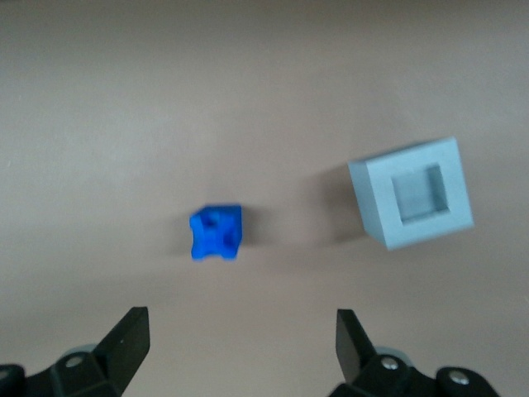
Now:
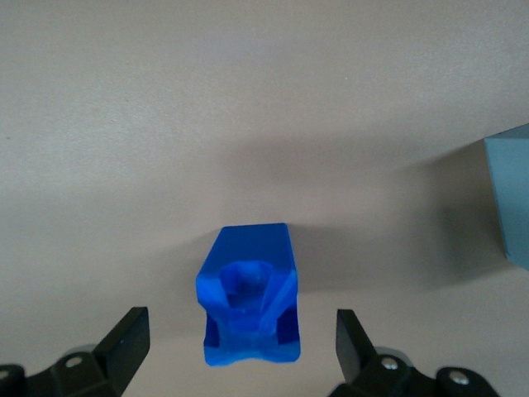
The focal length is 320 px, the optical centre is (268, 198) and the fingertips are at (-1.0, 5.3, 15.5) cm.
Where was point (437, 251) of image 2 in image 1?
[324, 224]
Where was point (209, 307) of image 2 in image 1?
[194, 229]
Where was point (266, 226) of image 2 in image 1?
[229, 205]
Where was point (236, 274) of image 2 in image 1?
[208, 218]
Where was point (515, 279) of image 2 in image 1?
[369, 242]
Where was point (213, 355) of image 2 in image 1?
[195, 251]
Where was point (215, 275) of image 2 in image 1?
[198, 216]
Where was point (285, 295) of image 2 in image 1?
[227, 226]
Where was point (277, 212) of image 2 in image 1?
[235, 197]
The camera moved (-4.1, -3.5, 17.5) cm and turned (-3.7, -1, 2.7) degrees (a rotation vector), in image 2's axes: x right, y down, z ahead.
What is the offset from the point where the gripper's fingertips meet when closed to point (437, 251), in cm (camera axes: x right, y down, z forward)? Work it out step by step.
In image 1: (324, 224)
Lens distortion: small
Without the rotation = (324, 224) rotated by (3.7, 1, -2.7) degrees = (330, 201)
Disparity in x = 330 - 437 = -107 px
Pixels from centre = 330 - 268 = 62 px
Depth = (focal length * move right - pixels from centre * move ahead) / disparity = (320 * (-4.1) - 62 * 17.5) / (-107) = (-1312 - 1085) / (-107) = -2397 / (-107) = 22.4 cm
Right of the camera = (x - centre x) * depth / focal length = (437 - 268) * 22.4 / 320 = 11.8 cm
Down from the camera = (y - centre y) * depth / focal length = (251 - 198) * 22.4 / 320 = 3.7 cm
From the fingertips = (right, down, depth) - fingertips = (11.8, 3.7, 22.4) - (-1.0, 5.3, 15.5) = (12.8, -1.6, 6.9) cm
If I closed now, would that point be between the fingertips? no
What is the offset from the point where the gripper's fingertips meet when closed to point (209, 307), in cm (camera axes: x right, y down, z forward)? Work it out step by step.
In image 1: (194, 229)
Lens distortion: small
Without the rotation = (194, 229) rotated by (3.7, 1, -2.7) degrees = (201, 211)
Disparity in y = 211 - 307 = -96 px
Pixels from centre = 211 - 198 = 13 px
Depth = (focal length * move down - pixels from centre * move ahead) / disparity = (320 * (-3.5) - 13 * 17.5) / (-96) = (-1120 - 227.5) / (-96) = -1347.5 / (-96) = 14.0 cm
Right of the camera = (x - centre x) * depth / focal length = (209 - 268) * 14.0 / 320 = -2.6 cm
Down from the camera = (y - centre y) * depth / focal length = (307 - 198) * 14.0 / 320 = 4.8 cm
From the fingertips = (right, down, depth) - fingertips = (-2.6, 4.8, 14.0) - (-1.0, 5.3, 15.5) = (-1.6, -0.5, -1.5) cm
If I closed now, would that point be between the fingertips? yes
